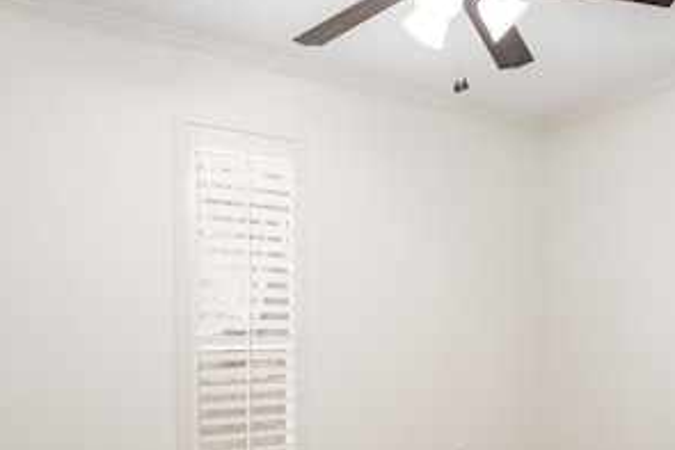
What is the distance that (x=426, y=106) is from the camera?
4.12 meters

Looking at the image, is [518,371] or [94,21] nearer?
[94,21]

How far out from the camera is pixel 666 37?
10.2ft

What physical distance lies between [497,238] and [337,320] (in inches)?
49.6

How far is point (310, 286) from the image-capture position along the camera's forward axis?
360cm

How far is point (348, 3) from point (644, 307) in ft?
7.30

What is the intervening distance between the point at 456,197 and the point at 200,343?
5.81 feet

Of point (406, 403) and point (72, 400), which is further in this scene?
point (406, 403)

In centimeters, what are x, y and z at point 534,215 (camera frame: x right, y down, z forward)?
(133, -6, 439)

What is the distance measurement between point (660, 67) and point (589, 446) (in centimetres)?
224

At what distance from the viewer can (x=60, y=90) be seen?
3283 mm

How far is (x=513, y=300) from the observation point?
422cm

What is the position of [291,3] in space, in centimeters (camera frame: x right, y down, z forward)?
(-16, -92, 310)

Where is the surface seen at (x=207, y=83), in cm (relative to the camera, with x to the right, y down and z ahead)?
(-59, -66, 356)

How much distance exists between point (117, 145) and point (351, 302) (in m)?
1.34

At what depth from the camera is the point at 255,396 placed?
132 inches

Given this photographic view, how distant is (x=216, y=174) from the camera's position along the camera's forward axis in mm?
3480

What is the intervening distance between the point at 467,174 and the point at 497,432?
5.43 ft

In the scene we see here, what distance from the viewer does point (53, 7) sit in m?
3.29

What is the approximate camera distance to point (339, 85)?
3.87 meters
